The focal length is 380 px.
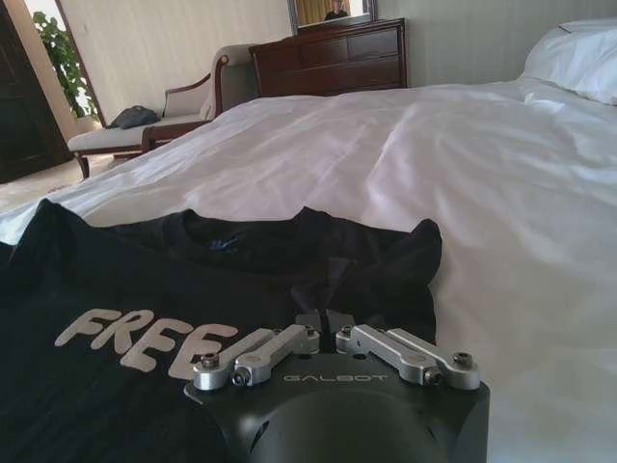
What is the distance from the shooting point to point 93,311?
13.44 inches

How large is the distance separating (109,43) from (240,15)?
4.746 ft

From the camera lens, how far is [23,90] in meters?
4.108

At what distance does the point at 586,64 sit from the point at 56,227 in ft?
3.338

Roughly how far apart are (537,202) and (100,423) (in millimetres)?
444

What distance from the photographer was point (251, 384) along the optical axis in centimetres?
12.5

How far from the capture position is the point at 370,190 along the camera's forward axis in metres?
0.493

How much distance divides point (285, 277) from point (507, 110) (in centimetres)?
64.4

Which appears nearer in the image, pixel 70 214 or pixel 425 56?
pixel 70 214

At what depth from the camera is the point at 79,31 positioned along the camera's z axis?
3715mm

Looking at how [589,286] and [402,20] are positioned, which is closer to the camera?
[589,286]

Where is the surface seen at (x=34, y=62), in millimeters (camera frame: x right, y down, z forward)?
(-3022, -1933, 4176)

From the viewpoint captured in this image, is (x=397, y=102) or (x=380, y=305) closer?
(x=380, y=305)

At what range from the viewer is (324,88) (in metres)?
2.839

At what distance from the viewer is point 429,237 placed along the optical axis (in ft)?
1.126

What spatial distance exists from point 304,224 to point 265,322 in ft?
0.526

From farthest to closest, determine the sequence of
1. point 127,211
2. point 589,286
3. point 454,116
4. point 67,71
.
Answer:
point 67,71 > point 454,116 > point 127,211 > point 589,286

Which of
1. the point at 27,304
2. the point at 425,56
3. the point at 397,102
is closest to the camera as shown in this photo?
the point at 27,304

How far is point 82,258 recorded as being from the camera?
43.5cm

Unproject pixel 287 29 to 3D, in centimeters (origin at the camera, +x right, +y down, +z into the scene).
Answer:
(-14.1, -173.4, 316.0)

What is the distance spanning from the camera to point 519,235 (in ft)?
1.168

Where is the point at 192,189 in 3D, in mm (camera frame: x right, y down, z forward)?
(-181, -73, 607)

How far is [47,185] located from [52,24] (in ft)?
6.230
